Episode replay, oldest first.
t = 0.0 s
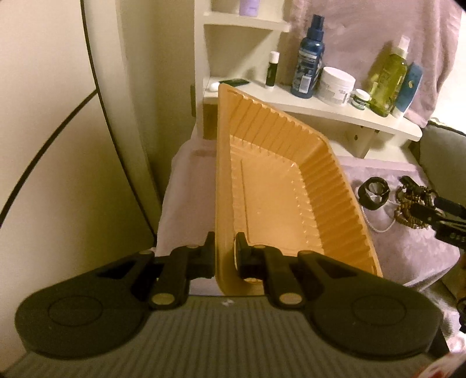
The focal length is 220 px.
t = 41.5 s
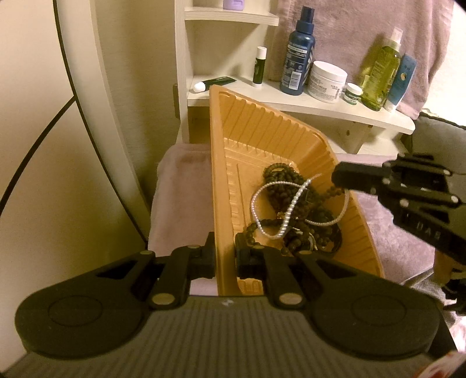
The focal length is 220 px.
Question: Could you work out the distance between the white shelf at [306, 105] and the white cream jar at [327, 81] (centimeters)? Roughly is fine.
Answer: Roughly 6 cm

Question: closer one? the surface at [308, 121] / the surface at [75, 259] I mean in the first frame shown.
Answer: The surface at [75, 259]

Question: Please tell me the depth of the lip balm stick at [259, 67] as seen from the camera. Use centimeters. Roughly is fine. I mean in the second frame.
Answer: Roughly 30 cm

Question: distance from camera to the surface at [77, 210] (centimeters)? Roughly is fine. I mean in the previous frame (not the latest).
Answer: Roughly 33 cm

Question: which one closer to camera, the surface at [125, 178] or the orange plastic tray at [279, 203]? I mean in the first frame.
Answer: The orange plastic tray at [279, 203]

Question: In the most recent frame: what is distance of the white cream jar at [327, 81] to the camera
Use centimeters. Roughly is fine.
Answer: Roughly 30 cm

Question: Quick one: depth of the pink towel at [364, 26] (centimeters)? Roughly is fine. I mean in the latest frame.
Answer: Roughly 25 cm

